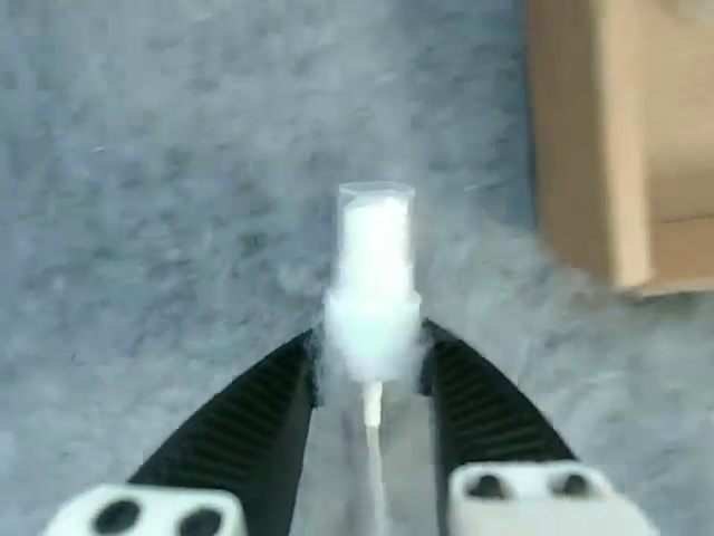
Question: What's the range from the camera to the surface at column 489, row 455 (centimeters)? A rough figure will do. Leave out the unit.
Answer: 9

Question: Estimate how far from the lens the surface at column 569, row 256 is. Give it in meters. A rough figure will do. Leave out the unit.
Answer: 0.10

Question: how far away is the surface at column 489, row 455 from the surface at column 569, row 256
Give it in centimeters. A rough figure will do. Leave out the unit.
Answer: 4

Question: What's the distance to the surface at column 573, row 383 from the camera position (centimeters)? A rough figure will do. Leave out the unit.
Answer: 13

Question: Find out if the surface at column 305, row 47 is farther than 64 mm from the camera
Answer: yep

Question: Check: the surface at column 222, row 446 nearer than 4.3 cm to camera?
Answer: nope

